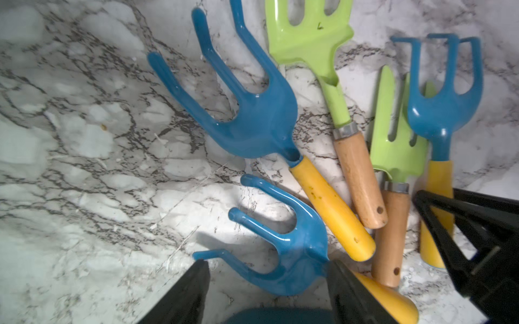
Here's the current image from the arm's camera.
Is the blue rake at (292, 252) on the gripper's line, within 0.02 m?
No
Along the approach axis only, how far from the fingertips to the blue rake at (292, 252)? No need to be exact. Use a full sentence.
The approach depth from the fingertips to the blue rake at (292, 252) is about 0.04 m.
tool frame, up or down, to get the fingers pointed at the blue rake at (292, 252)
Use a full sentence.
To aim directly at the blue rake at (292, 252), the end effector must shift, in its own frame, down.
